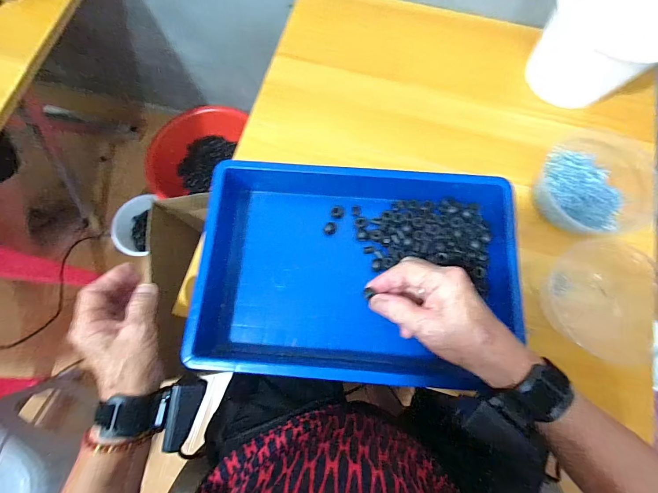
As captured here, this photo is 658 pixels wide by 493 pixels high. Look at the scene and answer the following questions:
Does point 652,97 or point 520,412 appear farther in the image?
point 652,97

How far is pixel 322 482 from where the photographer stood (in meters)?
0.288

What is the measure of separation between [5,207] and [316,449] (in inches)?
34.25

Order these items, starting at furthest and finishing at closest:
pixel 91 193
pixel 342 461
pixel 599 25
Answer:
pixel 91 193, pixel 599 25, pixel 342 461

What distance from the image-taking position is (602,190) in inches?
16.58

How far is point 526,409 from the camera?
0.261m

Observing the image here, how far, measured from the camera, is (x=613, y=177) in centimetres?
47.2

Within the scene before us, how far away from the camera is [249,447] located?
15.70 inches

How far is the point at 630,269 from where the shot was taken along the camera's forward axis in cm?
39.9

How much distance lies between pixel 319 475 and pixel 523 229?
0.403m

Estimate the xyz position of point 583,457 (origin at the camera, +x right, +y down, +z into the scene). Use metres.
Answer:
(0.198, 0.164, 0.246)

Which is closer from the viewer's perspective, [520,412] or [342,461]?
[520,412]

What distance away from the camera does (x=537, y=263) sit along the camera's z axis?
0.418 metres

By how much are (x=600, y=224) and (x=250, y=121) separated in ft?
1.639

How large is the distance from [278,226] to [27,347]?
0.957 m

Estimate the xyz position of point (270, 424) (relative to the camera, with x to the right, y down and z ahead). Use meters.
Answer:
(-0.078, 0.236, 0.421)

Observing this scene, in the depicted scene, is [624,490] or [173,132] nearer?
[624,490]

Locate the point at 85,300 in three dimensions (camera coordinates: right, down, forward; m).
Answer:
(-0.248, 0.055, 0.323)

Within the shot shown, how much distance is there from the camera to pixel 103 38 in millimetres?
906

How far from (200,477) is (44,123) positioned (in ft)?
3.032

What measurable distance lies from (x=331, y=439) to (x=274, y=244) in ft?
0.805

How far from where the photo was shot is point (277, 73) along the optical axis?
499 millimetres

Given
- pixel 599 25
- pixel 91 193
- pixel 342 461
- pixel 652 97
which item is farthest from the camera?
pixel 91 193
